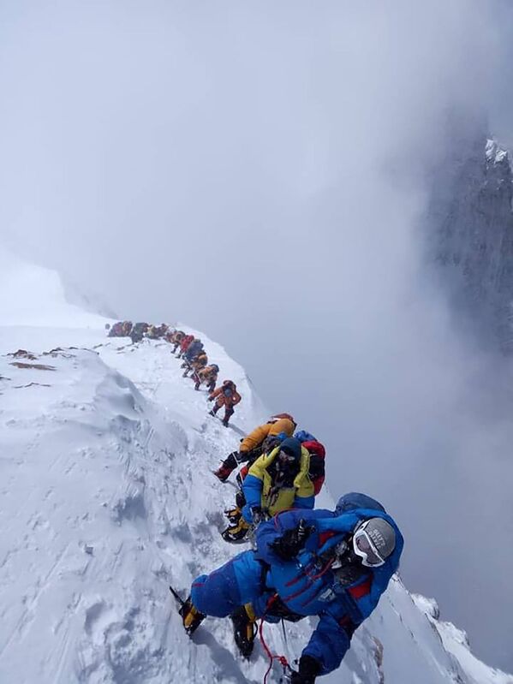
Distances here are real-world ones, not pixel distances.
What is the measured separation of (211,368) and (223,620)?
12.5 metres

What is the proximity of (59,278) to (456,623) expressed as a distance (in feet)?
313

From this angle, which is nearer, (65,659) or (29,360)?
(65,659)

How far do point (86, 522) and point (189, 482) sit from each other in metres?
3.15

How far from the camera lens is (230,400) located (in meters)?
13.8

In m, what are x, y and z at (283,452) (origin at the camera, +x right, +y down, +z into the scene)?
(0.41, 1.70, 6.11)

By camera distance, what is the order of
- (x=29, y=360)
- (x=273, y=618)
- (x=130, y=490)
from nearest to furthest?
(x=273, y=618) → (x=130, y=490) → (x=29, y=360)

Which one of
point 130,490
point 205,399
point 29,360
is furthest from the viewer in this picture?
point 205,399

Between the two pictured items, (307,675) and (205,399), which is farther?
(205,399)

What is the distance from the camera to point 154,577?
492 cm

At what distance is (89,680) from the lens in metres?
3.49

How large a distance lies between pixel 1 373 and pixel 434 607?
118 feet

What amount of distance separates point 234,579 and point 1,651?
2.21m

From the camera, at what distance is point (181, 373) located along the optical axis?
63.7 feet

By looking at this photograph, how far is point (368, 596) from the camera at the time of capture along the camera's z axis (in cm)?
410

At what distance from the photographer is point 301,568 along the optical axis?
13.8 ft

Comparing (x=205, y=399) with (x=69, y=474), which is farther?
(x=205, y=399)

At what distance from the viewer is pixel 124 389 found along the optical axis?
8.98 m

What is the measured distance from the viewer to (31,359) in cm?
875

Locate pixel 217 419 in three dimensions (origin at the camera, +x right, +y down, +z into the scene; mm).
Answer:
(-1386, 2712, 13945)

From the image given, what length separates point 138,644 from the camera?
405 centimetres

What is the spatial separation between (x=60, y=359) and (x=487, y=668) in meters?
39.9

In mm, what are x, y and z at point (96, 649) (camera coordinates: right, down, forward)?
(-1505, 2889, 3725)
